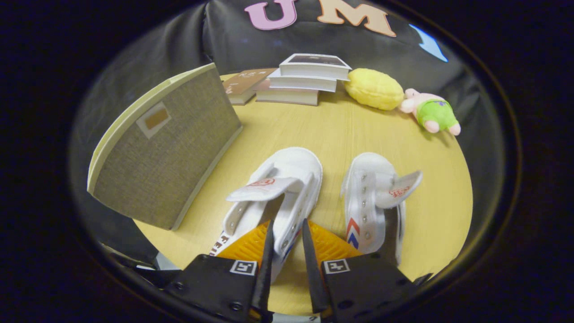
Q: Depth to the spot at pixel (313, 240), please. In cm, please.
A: Roughly 10.3 cm
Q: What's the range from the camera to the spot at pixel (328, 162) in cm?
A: Roughly 23.2 cm
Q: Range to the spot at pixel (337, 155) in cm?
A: Roughly 23.7 cm
